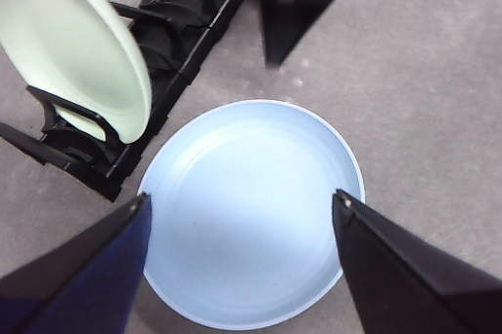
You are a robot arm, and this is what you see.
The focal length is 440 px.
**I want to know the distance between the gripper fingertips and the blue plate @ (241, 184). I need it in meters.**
Something like 0.272 meters.

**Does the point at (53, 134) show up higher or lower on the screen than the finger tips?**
In the image, the point at (53, 134) appears higher than the finger tips.

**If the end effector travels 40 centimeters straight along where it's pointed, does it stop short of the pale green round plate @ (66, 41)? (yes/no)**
no

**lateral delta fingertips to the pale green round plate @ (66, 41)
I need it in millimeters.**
My estimate is 172 millimeters left.

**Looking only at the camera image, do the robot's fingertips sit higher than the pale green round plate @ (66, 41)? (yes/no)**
No.

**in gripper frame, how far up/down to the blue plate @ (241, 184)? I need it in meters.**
You'd move 0.128 meters down.

